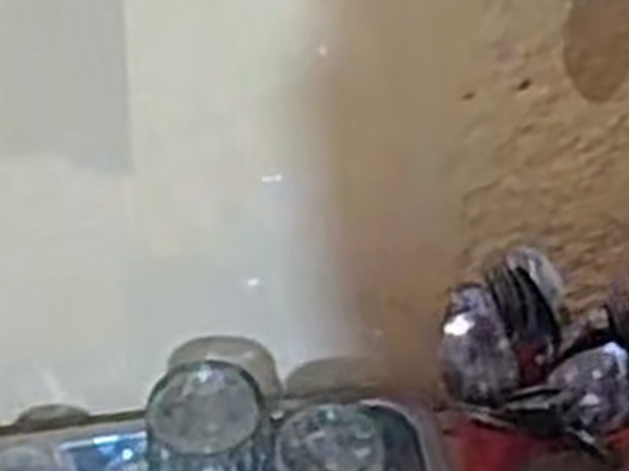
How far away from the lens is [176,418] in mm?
719

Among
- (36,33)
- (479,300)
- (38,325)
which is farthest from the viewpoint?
(38,325)

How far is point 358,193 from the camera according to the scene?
74.0 centimetres

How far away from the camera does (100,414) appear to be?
843 mm

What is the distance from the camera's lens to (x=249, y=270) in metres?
0.76

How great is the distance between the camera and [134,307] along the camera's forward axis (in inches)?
30.85

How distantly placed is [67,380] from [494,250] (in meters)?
0.26

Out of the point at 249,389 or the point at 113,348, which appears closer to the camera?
the point at 249,389

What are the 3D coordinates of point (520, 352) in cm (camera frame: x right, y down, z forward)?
(11.0, 6.3, 73.3)

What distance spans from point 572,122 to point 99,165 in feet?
0.80

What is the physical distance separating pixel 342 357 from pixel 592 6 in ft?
0.85

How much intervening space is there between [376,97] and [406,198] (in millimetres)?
70

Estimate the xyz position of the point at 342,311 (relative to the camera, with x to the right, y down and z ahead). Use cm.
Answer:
(1.6, 4.3, 78.8)

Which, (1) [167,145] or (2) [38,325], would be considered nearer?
(1) [167,145]

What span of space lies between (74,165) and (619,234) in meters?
0.30

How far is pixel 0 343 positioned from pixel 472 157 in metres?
0.29

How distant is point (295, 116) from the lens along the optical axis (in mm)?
705

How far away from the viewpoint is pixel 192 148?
2.325 ft

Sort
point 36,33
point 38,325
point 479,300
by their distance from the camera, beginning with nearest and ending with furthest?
point 36,33 < point 479,300 < point 38,325

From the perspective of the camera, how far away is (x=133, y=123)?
694 mm

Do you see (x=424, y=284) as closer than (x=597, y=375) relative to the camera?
No

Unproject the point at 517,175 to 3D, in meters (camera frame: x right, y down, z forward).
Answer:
(0.109, -0.032, 0.740)

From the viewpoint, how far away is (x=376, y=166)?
0.73 m
